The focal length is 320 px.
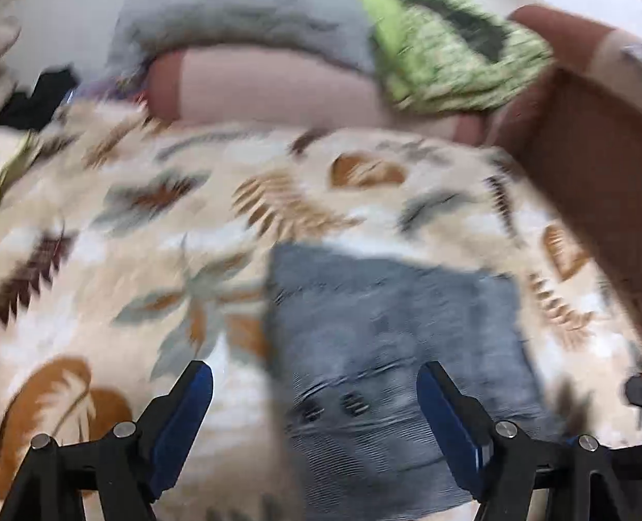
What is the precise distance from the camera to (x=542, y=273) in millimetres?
388

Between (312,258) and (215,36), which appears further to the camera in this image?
(215,36)

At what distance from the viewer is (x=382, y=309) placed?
240 millimetres

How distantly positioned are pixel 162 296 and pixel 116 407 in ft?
0.36

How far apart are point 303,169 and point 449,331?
322 mm

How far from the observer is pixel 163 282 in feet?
0.88

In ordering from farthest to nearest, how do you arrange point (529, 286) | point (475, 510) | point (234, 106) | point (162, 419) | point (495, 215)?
1. point (234, 106)
2. point (495, 215)
3. point (529, 286)
4. point (475, 510)
5. point (162, 419)

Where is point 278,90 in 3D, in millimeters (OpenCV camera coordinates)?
(-85, -351, 582)

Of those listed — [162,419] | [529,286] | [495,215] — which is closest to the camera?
[162,419]

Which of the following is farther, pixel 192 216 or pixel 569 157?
pixel 569 157

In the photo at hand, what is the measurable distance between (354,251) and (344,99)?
0.42m

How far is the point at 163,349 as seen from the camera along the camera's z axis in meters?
0.22

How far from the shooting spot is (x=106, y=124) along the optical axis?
47.8cm

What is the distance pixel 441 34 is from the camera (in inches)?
19.77

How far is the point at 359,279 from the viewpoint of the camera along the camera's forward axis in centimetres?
25.8

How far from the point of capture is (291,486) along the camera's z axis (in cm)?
16.9

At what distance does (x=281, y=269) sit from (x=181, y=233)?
133 mm

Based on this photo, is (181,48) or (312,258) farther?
(181,48)

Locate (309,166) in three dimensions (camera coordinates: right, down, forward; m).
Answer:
(-0.017, -0.145, 0.473)

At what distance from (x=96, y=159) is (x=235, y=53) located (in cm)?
34.5

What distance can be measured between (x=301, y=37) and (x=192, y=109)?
266 mm

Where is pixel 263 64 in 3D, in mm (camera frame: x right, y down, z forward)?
(-114, -404, 553)

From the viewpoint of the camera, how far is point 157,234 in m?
0.31
